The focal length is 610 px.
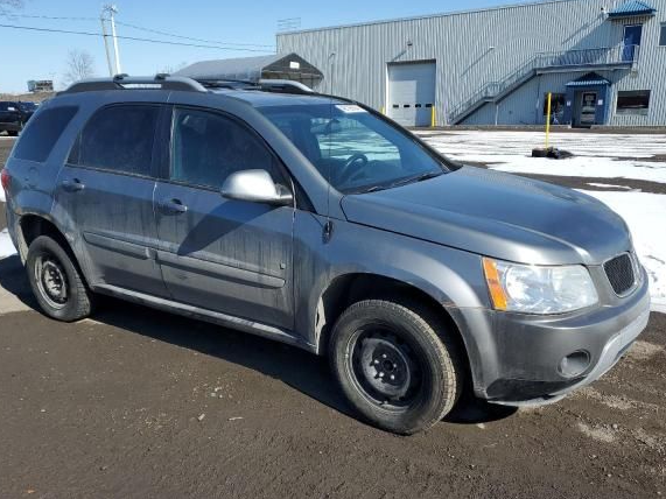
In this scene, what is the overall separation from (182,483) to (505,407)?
73.1 inches

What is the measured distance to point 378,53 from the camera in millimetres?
50909

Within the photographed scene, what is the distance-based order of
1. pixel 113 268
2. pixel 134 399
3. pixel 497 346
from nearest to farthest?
pixel 497 346 < pixel 134 399 < pixel 113 268

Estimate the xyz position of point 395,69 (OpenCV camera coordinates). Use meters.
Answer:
(5.24, -15.02, 50.81)

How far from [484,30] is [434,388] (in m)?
47.4

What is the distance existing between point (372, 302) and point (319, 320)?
0.40 m

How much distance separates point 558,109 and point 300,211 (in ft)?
144

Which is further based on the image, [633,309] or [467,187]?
[467,187]

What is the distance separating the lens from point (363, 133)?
4.23m

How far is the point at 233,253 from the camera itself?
12.0 feet

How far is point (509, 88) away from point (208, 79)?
144 ft

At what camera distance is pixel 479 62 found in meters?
46.4

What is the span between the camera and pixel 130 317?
16.8ft

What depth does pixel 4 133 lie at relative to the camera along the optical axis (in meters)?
32.7

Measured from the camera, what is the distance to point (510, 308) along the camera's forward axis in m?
2.84

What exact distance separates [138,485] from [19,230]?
3089mm

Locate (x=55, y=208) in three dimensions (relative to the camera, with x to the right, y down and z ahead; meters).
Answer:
(-2.15, -0.32, 4.65)

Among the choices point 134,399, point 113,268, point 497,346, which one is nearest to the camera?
point 497,346

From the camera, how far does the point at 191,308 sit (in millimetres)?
4053

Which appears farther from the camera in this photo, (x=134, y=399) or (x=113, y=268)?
(x=113, y=268)

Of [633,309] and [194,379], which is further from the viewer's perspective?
[194,379]

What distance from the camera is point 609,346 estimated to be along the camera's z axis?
299 centimetres

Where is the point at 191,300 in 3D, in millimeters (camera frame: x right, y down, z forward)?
(-938, 337, 4019)
